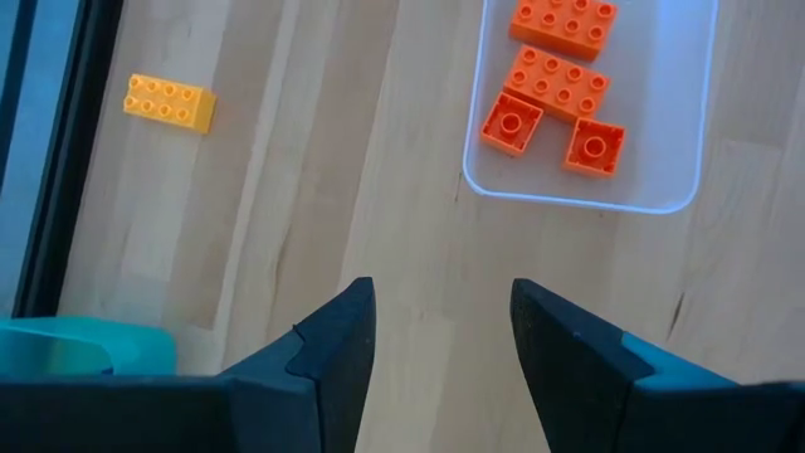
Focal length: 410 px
The TCP must translate sideways to align with the eight-stud orange block at pixel (x=166, y=101), by 200 mm left.
Lining the jaws up with the teal bin at pixel (x=132, y=354) requires a translation of 200 mm left and 120 mm down.
Along its own axes, the gripper should go toward the four-stud red-orange block at pixel (x=510, y=126) by 62 mm right and 27 mm up.
From the hand camera's perspective, the eight-stud orange block at pixel (x=166, y=101) is offset from the gripper centerline by 43 mm up.
The camera is separated from the four-stud red-orange block at pixel (x=510, y=126) by 283 mm.
In the gripper's forward direction, the gap from the tips to the teal bin at pixel (x=132, y=354) measures 136 mm.
